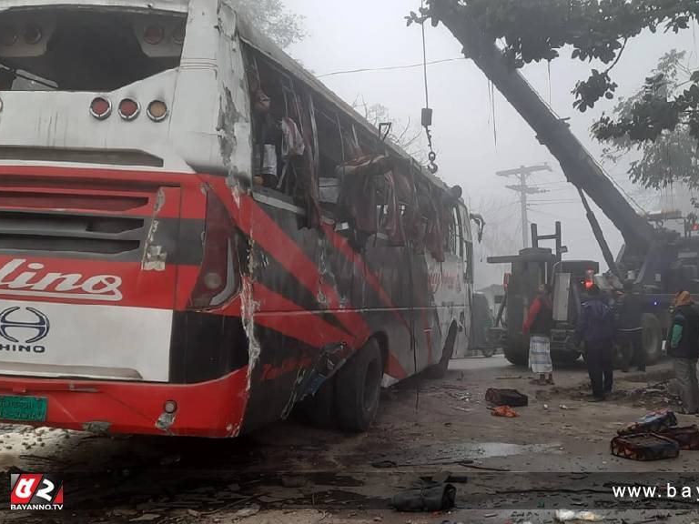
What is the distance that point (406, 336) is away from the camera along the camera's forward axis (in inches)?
303

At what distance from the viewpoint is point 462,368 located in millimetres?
13816

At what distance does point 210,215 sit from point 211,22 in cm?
118

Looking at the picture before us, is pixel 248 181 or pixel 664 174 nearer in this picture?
pixel 248 181

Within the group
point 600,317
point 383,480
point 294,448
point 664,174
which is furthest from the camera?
point 664,174

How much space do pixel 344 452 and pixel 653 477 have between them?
2.61 meters

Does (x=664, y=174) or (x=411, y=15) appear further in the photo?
(x=664, y=174)

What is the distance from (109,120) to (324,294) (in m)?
2.12

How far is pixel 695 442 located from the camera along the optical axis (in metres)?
5.87

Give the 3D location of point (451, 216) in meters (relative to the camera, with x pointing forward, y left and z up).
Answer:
(10.57, -1.71, 0.75)

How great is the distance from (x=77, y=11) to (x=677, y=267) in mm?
12719

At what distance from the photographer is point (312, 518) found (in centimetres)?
403

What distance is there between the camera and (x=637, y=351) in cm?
1220

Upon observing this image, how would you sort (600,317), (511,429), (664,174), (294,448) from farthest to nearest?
(664,174), (600,317), (511,429), (294,448)

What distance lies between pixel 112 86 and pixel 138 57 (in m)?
0.38

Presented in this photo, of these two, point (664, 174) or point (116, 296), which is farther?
point (664, 174)

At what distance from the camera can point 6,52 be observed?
14.7 feet

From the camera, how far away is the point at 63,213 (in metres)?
3.78

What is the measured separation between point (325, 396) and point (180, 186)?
3172mm

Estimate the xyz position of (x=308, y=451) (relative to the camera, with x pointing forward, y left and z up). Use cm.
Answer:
(586, 37, -173)

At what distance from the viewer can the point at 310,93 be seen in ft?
17.3

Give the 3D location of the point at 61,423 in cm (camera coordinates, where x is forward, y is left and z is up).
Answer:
(366, 160, -90)

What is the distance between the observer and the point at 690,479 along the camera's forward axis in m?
4.86
